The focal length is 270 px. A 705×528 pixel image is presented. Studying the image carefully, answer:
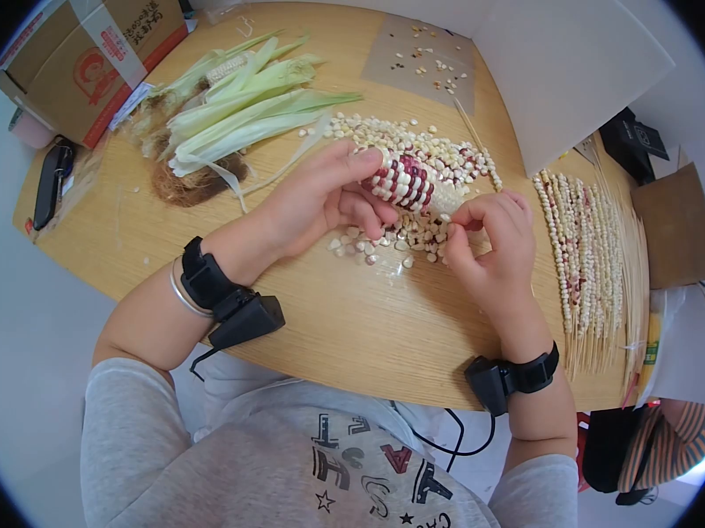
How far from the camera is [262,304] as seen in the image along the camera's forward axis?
209mm

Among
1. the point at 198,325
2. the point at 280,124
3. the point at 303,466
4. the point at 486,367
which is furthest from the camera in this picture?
the point at 280,124

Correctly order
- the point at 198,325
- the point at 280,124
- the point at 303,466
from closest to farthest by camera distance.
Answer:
1. the point at 303,466
2. the point at 198,325
3. the point at 280,124

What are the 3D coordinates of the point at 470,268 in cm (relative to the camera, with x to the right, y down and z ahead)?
(9.3, 0.3, 20.0)

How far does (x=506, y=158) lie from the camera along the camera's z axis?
312mm

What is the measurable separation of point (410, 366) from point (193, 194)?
0.963ft

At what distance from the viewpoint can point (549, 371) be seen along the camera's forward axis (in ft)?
0.665

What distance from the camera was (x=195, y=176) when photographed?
24.5cm

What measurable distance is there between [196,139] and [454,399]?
1.274 feet

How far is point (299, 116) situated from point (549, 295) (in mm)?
388

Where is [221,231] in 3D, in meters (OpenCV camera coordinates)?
(-0.104, -0.026, 0.198)

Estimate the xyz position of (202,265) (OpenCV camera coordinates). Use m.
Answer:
(-0.117, 0.001, 0.190)

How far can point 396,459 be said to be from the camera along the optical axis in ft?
0.685

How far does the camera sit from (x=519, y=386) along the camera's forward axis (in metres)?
0.217

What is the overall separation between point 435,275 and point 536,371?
147 mm

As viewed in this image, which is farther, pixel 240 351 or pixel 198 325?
pixel 240 351

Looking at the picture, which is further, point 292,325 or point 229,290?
point 292,325

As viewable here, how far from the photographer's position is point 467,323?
272 millimetres

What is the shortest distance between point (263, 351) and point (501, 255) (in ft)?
0.755

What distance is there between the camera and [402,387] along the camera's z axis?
0.835ft

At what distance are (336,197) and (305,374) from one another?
0.172m

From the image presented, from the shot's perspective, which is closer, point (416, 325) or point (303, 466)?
point (303, 466)

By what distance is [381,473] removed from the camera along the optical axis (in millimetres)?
202
